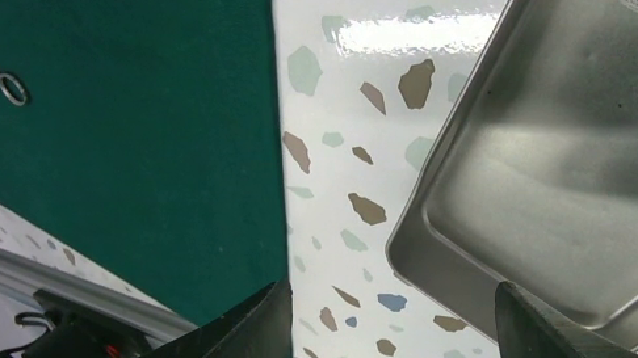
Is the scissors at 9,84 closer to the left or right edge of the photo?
left

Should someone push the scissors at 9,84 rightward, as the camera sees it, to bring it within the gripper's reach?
yes

